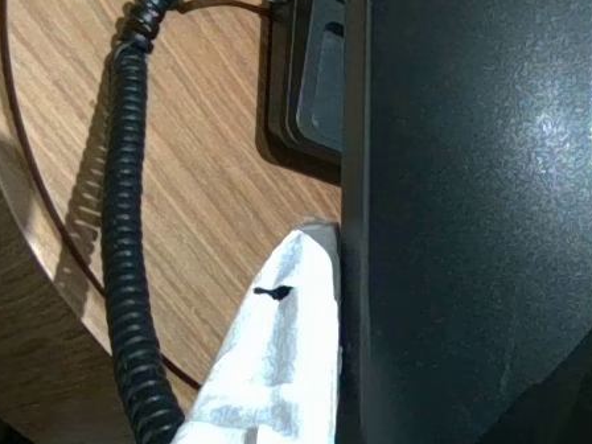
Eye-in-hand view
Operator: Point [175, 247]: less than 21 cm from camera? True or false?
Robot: False.
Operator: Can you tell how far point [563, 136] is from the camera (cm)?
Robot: Point [563, 136] sits about 10.0 cm away.
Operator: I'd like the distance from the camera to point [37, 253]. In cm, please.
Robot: Maybe 34.4 cm.
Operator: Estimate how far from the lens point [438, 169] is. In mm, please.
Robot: That's 100 mm.
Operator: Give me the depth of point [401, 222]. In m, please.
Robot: Close to 0.099 m.
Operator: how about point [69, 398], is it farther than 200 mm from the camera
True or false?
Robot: True.
